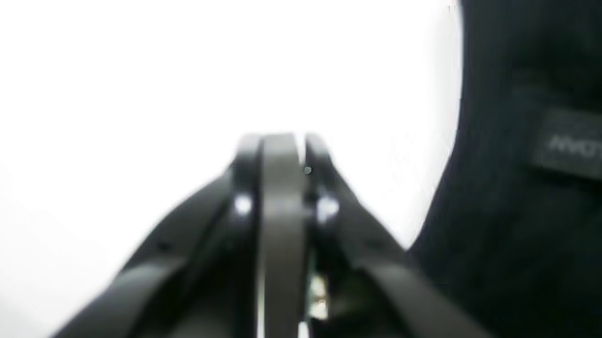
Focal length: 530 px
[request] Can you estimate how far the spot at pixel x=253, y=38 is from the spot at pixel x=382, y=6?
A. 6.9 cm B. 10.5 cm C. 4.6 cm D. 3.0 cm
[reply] A. 6.9 cm
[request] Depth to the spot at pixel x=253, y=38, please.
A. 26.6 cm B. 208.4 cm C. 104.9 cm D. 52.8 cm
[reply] A. 26.6 cm
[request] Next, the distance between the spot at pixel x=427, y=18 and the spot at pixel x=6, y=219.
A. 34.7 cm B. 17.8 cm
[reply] A. 34.7 cm
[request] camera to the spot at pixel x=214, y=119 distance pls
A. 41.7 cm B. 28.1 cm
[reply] B. 28.1 cm
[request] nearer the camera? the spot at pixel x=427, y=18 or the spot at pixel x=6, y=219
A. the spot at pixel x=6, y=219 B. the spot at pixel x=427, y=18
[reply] B. the spot at pixel x=427, y=18
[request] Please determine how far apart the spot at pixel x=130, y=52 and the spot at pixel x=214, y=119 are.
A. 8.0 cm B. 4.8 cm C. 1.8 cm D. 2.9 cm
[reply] A. 8.0 cm
